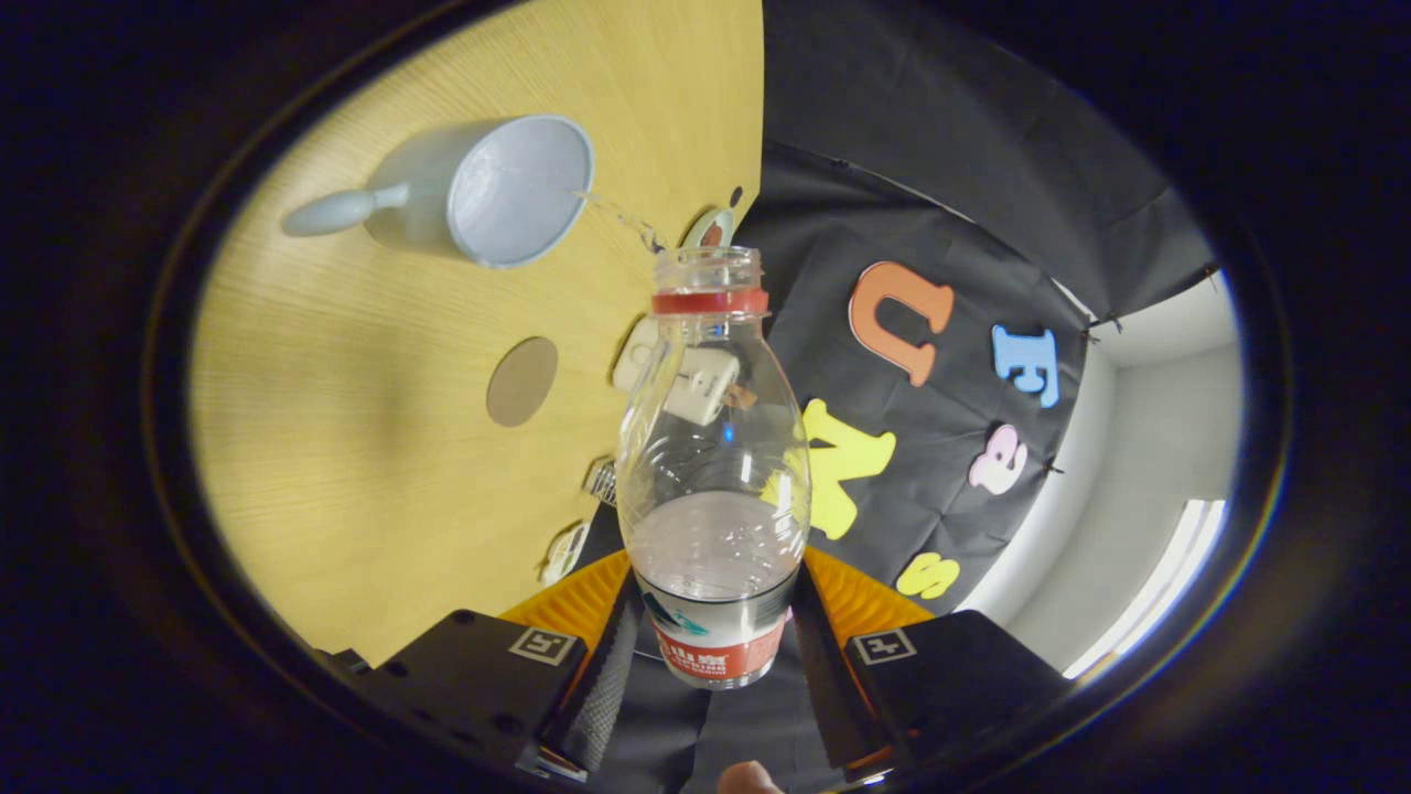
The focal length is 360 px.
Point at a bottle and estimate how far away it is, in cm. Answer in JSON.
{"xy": [713, 464], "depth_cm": 9.4}
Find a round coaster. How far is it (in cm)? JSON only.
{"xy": [521, 382], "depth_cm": 33.4}
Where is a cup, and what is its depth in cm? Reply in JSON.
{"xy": [485, 190], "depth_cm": 9.2}
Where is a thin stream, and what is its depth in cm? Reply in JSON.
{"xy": [620, 216], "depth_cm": 34.0}
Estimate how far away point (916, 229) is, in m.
0.82
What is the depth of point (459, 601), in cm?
34.2
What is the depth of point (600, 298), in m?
0.41
